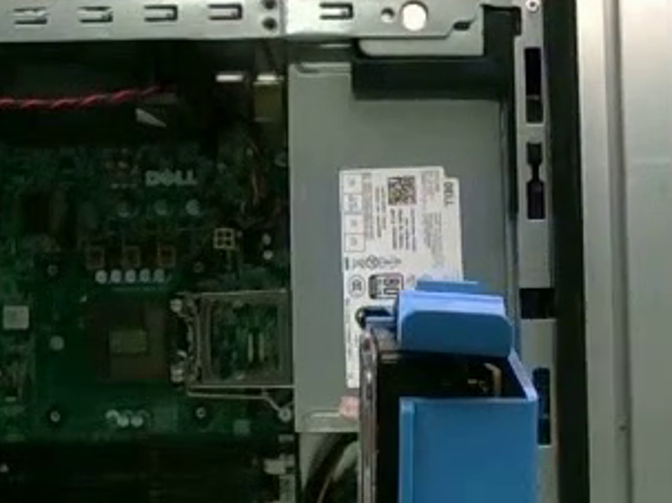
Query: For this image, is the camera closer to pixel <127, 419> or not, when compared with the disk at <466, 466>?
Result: no
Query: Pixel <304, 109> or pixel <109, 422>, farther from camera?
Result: pixel <109, 422>
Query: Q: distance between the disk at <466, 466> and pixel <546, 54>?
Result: ~21.1 cm
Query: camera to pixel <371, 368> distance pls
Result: ~13.7 cm
